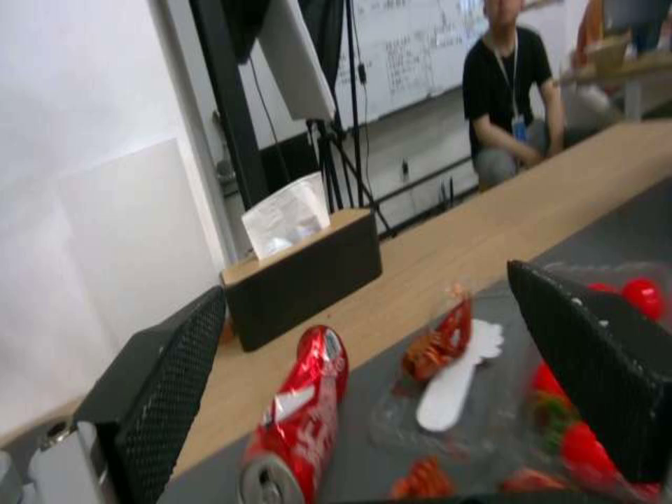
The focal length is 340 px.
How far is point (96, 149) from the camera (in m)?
0.482
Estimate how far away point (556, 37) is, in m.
2.715
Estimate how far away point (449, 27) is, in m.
2.509
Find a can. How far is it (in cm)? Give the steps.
Position in the image: (301, 421)
Edge pixels: (268, 410), (336, 432)
Apparent span = √((336 − 268)² + (432 − 410)²) = 71 px
True span ≈ 5.5 cm
Distance = focal length × true span / apparent span = 340 × 5.5 / 71 = 26.3 cm
